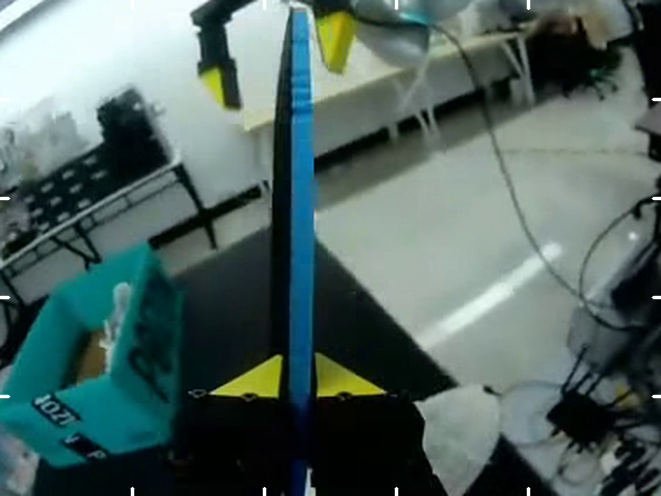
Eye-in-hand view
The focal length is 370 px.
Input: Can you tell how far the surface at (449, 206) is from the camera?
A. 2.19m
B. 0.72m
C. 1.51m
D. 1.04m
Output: A.
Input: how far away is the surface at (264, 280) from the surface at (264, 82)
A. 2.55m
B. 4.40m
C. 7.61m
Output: A.
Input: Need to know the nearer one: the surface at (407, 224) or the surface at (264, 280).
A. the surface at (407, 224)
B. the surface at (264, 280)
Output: B.
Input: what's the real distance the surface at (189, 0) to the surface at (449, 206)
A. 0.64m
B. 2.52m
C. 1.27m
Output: B.
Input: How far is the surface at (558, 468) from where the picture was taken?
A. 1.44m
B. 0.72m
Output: B.
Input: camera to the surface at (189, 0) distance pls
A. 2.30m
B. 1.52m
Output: A.
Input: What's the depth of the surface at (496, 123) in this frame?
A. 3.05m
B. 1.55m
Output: A.
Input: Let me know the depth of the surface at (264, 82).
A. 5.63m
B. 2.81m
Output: B.
